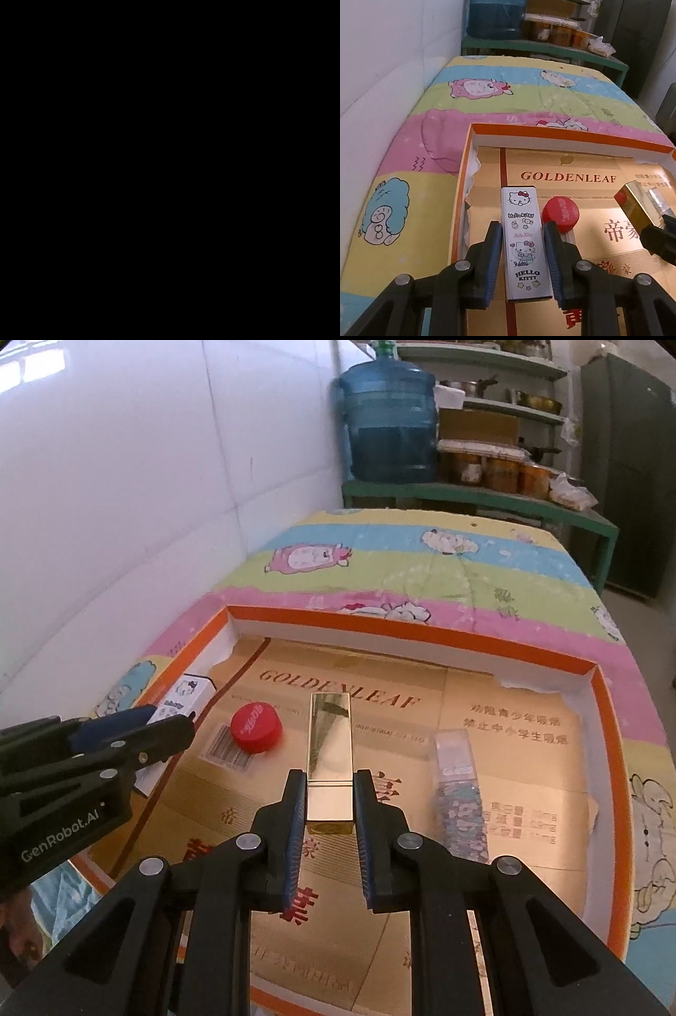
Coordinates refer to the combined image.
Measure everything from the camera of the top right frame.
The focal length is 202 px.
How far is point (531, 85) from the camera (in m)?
0.385
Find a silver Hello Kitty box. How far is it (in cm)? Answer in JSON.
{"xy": [524, 239], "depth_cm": 11.6}
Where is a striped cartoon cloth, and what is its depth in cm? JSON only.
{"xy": [526, 90], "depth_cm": 36.0}
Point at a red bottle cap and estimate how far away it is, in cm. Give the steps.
Position in the image: (561, 213)
Opposite edges: (546, 204), (577, 222)
Apparent size = sqrt((577 - 546)^2 + (222 - 204)^2) = 36 px
Physical size: about 3.0 cm
Depth = focal length * physical size / apparent size = 202 * 3.0 / 36 = 16.8 cm
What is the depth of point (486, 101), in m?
0.311
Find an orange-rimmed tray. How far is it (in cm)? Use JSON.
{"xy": [572, 132], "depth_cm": 22.3}
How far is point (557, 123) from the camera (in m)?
0.288
